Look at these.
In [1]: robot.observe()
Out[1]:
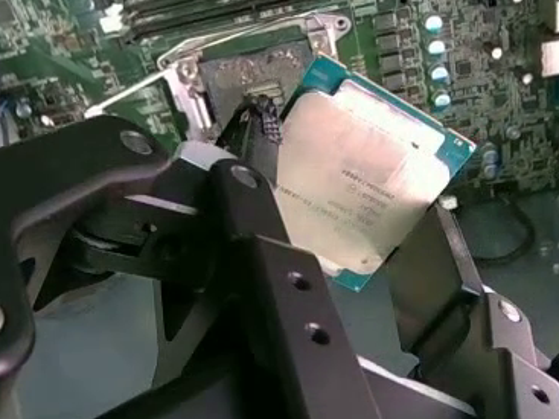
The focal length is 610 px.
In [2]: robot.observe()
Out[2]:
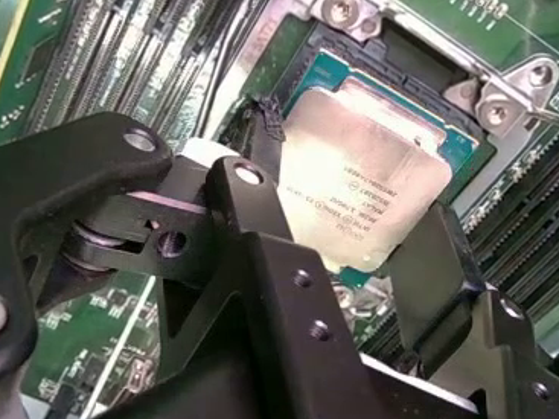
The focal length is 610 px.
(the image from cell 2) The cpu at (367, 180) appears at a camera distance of 151 mm.
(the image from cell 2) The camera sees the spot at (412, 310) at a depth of 142 mm.
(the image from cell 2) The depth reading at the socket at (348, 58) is 147 mm.
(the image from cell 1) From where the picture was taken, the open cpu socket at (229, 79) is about 322 mm away.
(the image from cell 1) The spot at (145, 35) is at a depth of 313 mm.
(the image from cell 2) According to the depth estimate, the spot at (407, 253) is 157 mm from the camera.
